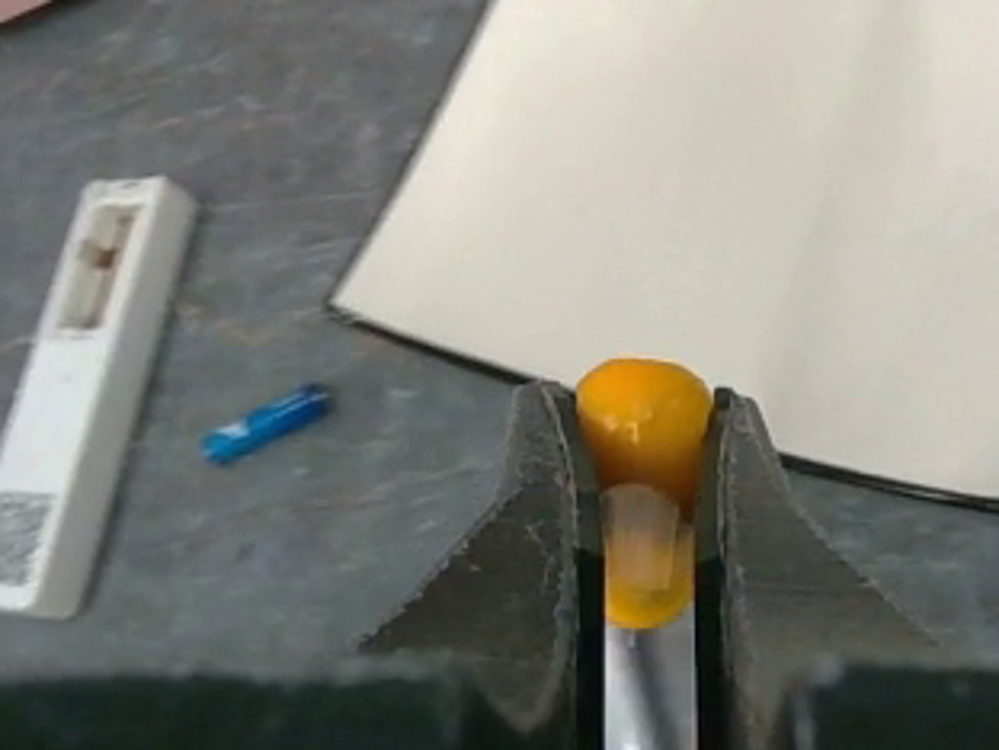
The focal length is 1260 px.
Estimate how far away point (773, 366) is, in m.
0.330
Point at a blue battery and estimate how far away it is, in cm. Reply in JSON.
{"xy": [305, 405], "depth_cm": 38.4}
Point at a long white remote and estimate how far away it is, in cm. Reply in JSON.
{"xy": [27, 565], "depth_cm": 38.2}
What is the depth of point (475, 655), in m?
0.082
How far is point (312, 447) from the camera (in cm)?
38.7
